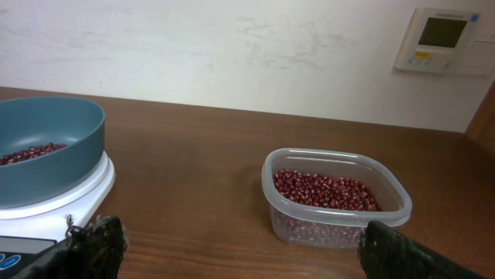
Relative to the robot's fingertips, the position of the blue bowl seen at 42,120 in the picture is higher.
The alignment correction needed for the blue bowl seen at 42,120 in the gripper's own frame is 0.28m to the left and 0.05m down.
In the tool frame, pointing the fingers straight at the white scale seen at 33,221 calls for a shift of 0.22m to the left and 0.11m down.
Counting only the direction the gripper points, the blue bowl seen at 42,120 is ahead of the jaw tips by 0.25m.
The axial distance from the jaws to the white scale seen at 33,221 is 0.13m.
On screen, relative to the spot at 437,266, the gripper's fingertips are higher.
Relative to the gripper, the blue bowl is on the left.
